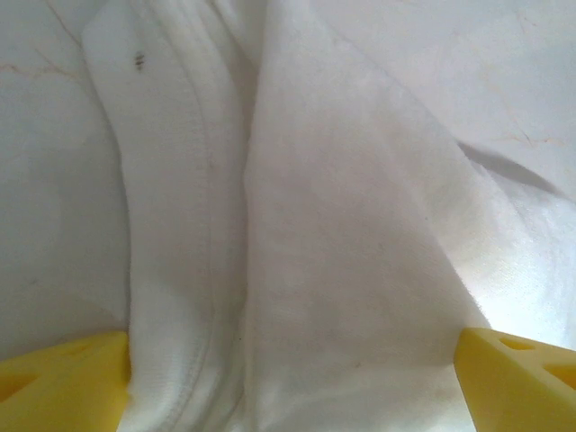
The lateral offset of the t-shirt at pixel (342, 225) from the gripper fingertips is 1.2 cm right.
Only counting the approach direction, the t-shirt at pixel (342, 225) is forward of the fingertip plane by 0.8 cm.
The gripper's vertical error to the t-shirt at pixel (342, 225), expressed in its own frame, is 3.2 cm up.
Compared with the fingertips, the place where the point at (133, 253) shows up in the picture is higher.
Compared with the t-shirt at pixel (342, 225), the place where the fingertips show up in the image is lower.
